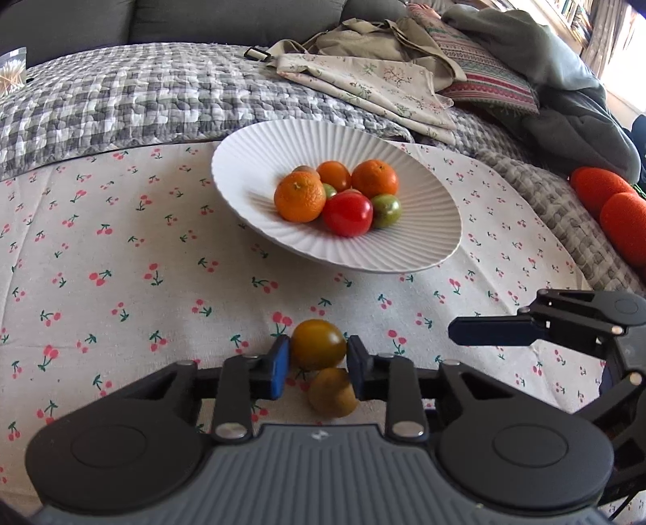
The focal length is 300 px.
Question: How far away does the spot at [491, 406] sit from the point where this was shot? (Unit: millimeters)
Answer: Somewhere near 61 millimeters.

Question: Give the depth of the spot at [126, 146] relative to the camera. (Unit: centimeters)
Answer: Estimated at 25.0 centimeters.

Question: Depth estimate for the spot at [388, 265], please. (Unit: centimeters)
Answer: Roughly 18.2 centimeters.

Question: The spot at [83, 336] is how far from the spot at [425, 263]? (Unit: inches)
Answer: approx 8.7 inches

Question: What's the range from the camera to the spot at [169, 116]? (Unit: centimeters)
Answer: It's 26.5 centimeters away.

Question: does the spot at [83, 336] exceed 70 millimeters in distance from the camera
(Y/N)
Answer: Y

